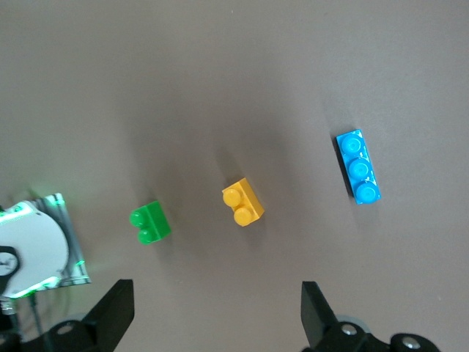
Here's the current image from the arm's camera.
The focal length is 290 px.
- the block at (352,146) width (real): 2.9 cm.
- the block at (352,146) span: 9.3 cm.
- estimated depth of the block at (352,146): 34.8 cm.
